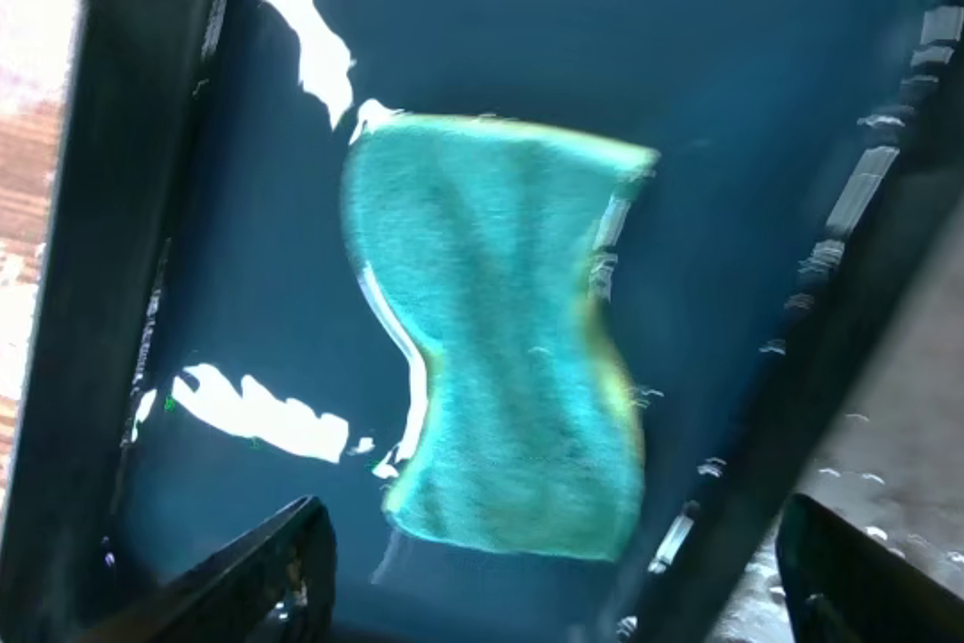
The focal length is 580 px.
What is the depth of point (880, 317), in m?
0.18
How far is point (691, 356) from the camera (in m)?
0.18
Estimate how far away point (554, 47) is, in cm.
15.5
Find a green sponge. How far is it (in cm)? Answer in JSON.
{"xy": [504, 340], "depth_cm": 15.0}
